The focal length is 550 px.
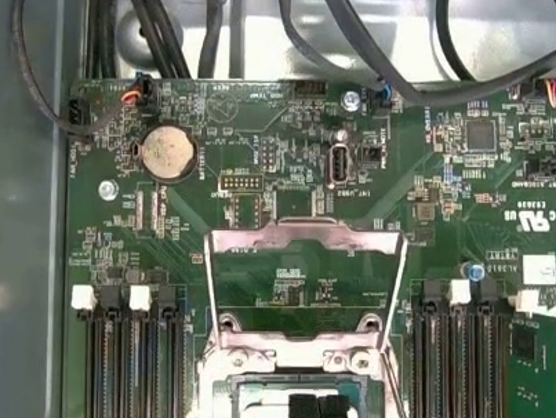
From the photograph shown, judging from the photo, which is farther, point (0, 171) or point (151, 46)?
point (151, 46)

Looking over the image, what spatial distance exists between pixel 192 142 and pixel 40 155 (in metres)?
0.054

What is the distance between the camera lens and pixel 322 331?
20.7 centimetres

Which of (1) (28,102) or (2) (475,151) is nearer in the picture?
(1) (28,102)

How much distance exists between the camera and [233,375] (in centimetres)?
20.4

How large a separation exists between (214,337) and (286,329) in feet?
0.094

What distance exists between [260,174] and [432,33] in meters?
0.096

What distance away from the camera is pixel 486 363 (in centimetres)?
20.5

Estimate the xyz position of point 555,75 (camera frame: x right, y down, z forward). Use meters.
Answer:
(0.116, -0.056, 0.225)

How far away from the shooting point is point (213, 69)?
0.230m

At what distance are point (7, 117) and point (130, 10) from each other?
84 millimetres

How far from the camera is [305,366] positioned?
0.203 metres

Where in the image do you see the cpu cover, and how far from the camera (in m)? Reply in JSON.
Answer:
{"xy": [305, 237], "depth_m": 0.204}

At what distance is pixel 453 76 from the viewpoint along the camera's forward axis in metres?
0.228

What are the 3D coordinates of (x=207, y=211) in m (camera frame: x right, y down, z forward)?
(-0.027, 0.001, 0.213)

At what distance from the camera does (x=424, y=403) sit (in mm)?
206

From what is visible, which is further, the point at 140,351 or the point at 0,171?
the point at 140,351

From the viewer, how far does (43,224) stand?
0.201 meters
